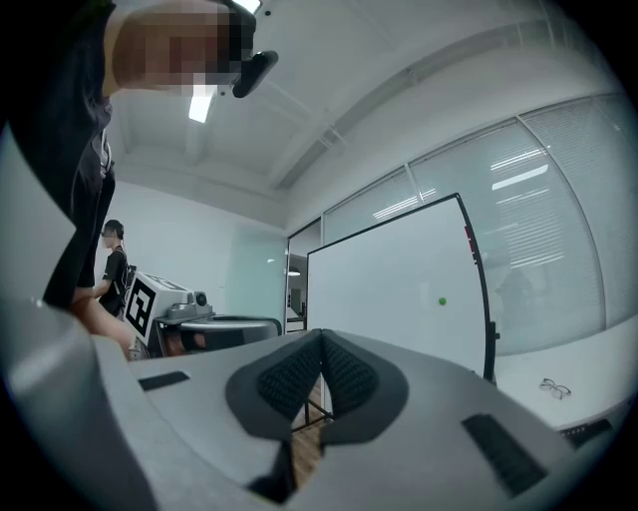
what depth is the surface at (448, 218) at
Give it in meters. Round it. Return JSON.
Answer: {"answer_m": 0.58}
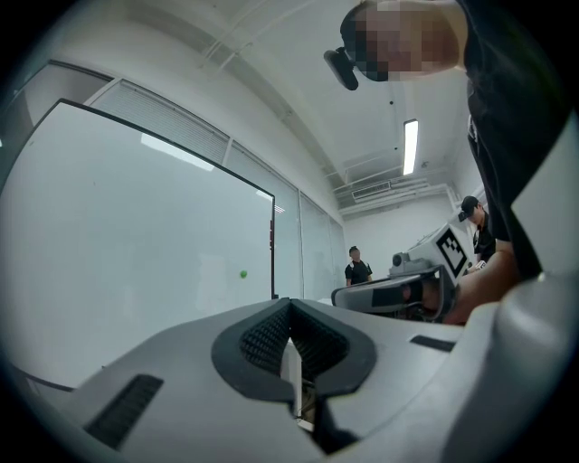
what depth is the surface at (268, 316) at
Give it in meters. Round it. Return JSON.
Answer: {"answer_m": 0.08}
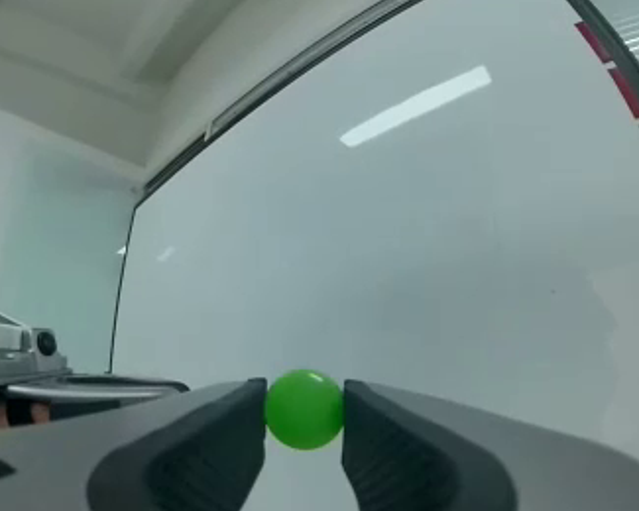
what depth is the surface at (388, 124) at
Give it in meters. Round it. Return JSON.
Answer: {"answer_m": 0.32}
